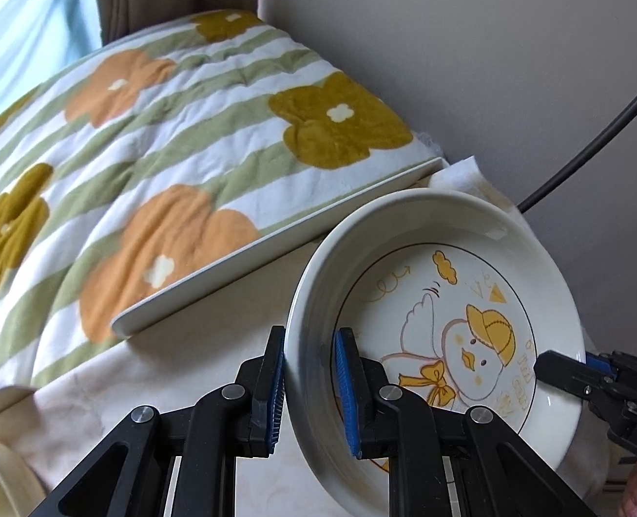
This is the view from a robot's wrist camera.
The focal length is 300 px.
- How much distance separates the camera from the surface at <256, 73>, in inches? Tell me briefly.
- About 21.6 inches from the camera.
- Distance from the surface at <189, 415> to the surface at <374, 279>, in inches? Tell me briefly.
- About 3.9 inches, straight-line.
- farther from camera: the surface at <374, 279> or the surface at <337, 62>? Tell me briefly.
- The surface at <337, 62> is further.
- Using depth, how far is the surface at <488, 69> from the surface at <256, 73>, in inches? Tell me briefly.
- Just about 18.6 inches.
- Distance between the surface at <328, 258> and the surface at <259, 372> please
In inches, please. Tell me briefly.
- I'd say 2.1 inches.
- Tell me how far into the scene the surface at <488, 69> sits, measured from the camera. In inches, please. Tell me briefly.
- Its depth is about 16.5 inches.
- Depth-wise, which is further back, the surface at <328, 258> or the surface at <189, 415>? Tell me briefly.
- The surface at <328, 258>, I'd say.
